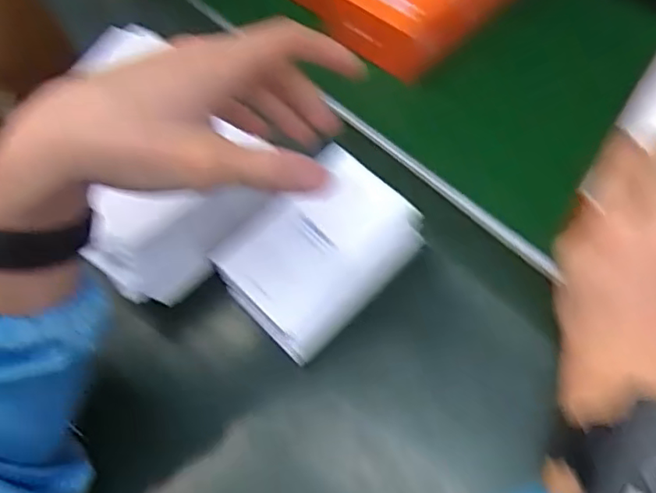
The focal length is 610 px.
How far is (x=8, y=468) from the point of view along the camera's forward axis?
33.0 cm

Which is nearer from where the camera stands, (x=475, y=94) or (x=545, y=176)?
(x=475, y=94)

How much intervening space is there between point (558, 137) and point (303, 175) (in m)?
0.684

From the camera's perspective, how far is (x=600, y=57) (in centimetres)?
75.7

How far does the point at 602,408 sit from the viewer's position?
1.020 feet

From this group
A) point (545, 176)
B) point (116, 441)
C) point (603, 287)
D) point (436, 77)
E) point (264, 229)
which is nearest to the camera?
point (603, 287)

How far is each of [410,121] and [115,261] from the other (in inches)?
19.80

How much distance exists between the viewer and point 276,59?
315mm

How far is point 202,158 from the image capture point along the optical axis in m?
0.273

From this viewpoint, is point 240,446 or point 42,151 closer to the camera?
point 42,151

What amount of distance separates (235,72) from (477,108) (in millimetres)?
567

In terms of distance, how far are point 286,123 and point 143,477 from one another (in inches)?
11.23

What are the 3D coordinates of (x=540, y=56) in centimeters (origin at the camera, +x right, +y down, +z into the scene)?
(26.3, -23.5, 75.3)

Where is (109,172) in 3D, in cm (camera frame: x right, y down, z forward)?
(-9.7, -3.3, 26.9)

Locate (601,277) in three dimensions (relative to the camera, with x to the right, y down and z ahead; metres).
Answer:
(0.154, 0.018, 0.342)

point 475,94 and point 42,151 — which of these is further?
point 475,94

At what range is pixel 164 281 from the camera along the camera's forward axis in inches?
17.32

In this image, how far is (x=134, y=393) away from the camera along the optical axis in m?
0.456

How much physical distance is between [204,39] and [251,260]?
0.506 ft

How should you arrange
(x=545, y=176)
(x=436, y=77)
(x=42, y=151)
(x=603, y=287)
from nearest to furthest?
(x=42, y=151)
(x=603, y=287)
(x=436, y=77)
(x=545, y=176)

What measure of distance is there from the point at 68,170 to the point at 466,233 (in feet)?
0.969

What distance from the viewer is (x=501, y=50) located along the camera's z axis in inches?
28.74

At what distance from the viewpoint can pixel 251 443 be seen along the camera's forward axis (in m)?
0.442
